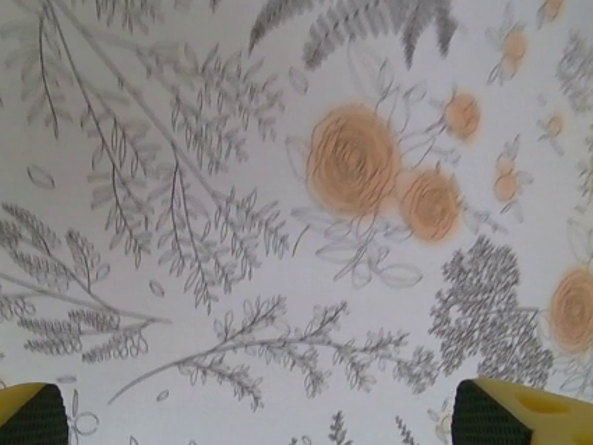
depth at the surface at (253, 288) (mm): 182
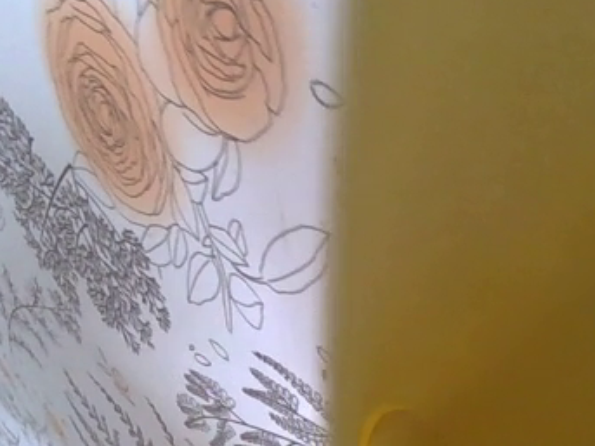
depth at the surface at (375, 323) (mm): 87
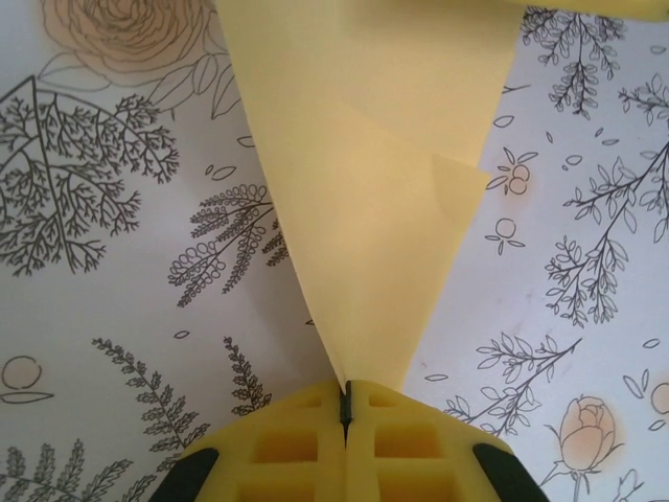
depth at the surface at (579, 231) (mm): 113
